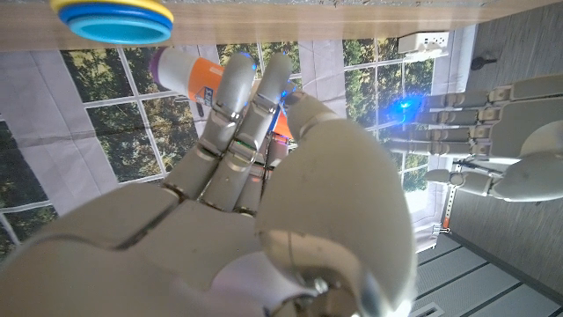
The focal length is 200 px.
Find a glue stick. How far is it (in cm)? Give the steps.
Position in the image: (190, 75)
Edges: (177, 91), (192, 56)
Apparent size = sqrt((192 - 177)^2 + (91 - 56)^2) = 38 px
Actual size ≈ 2.2 cm
Depth = focal length * actual size / apparent size = 200 * 2.2 / 38 = 11.6 cm
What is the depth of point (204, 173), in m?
0.09
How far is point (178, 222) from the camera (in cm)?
6.4
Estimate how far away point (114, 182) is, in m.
0.53
